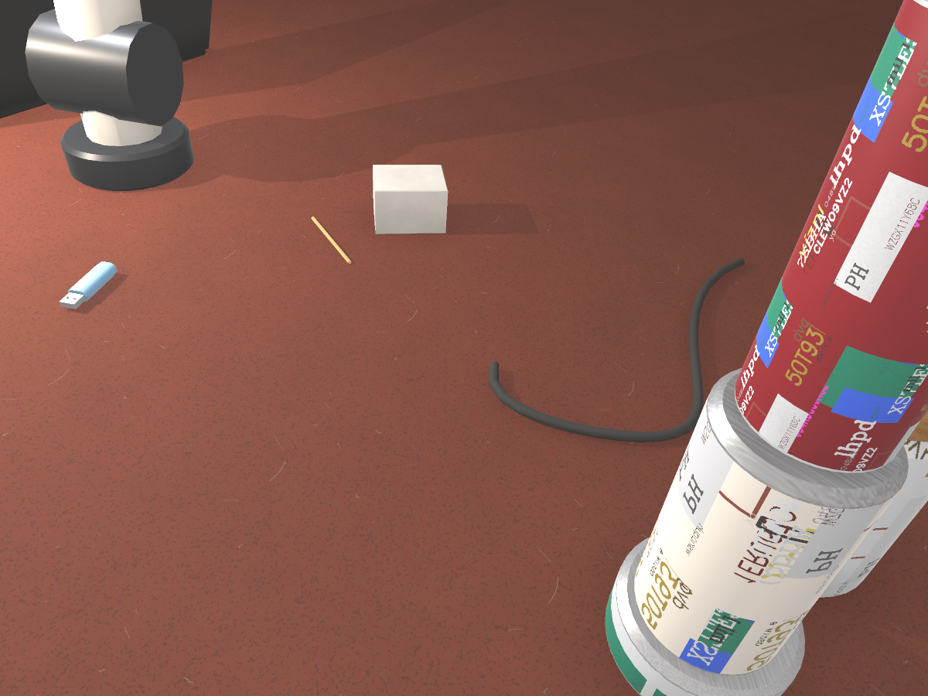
The distance from the camera to the box near (x=409, y=199) is 589 millimetres.
The distance from the camera to the plug near (x=89, y=285) is 507 millimetres.
The distance from the camera to pixel (x=636, y=439) is 432 millimetres.
The distance from the camera to pixel (x=712, y=578) is 253 millimetres.
The distance from the camera to pixel (x=756, y=544) is 232 millimetres.
The distance from the camera to pixel (x=133, y=132) is 625 millimetres.
The z-distance from the camera to pixel (x=672, y=572) is 272 millimetres.
The image puts pixel (x=376, y=249) at a depth of 588 millimetres.
